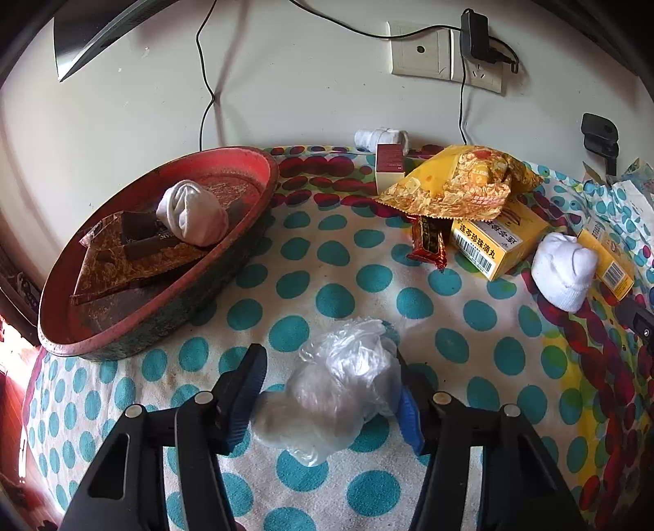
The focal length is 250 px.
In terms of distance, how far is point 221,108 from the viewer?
29.9 cm

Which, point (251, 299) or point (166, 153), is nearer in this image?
point (251, 299)

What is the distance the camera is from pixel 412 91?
26.0cm

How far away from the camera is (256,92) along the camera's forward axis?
28.1 centimetres

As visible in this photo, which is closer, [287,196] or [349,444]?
[349,444]

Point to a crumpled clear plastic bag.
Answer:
[339,388]

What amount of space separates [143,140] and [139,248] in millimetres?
352

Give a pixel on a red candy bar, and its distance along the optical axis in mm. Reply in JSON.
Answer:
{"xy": [429, 241], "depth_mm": 161}

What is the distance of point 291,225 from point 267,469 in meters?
0.18

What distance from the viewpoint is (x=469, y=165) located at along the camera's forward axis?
5.97 inches

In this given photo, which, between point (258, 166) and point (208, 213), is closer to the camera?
point (208, 213)

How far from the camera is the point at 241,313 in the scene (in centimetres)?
15.8

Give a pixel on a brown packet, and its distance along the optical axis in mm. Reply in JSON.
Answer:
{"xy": [123, 253], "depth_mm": 148}

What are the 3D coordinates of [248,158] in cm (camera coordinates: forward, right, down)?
(27.3, -9.1, -15.2)

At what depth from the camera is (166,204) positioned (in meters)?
0.17

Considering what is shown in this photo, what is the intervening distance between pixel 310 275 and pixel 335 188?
0.12m

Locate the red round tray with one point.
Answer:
[262, 192]

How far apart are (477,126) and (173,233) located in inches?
16.64

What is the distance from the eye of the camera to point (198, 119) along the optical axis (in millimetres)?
312

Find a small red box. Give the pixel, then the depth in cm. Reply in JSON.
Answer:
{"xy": [388, 163], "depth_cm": 22.0}

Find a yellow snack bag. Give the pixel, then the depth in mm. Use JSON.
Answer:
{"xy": [462, 184], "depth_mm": 155}

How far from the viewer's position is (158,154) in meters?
0.35

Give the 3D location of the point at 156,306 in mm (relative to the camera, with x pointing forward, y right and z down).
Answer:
(119, -94, 14)
